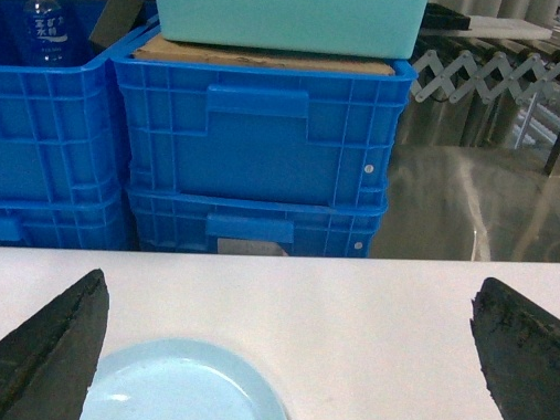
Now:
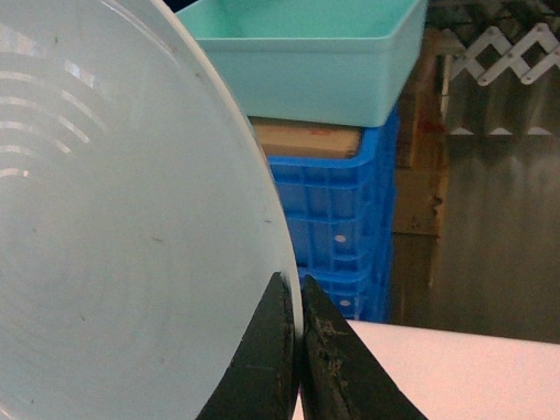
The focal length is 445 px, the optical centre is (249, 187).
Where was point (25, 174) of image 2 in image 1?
out of view
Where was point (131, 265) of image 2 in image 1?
out of view
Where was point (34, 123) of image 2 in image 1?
out of view
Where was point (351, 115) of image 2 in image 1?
[379, 47]
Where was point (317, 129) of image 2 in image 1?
[339, 64]
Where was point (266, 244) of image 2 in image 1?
moved
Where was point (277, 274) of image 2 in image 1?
on the gripper
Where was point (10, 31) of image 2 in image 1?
out of view
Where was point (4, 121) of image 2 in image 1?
out of view
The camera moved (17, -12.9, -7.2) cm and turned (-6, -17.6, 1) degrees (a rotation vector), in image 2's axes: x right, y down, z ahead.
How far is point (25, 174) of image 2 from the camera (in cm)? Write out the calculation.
Match in image 1: out of view, so can't triangulate
Depth ≈ 12.5 cm
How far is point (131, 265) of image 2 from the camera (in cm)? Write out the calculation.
Match in image 1: out of view, so can't triangulate
Depth ≈ 12.0 cm
